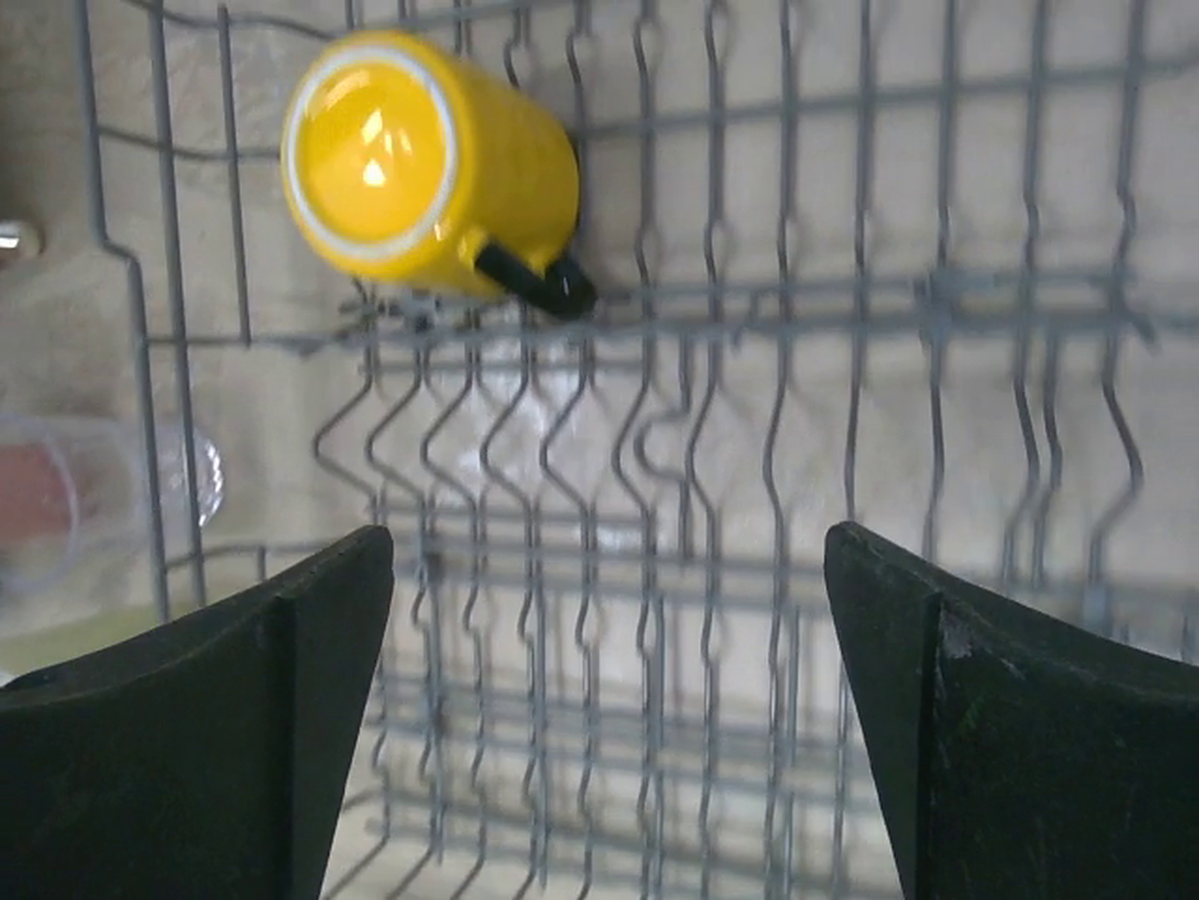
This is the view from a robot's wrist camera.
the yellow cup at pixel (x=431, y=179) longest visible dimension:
11.3 cm
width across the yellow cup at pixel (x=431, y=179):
7.7 cm
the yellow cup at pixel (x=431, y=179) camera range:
24.4 cm
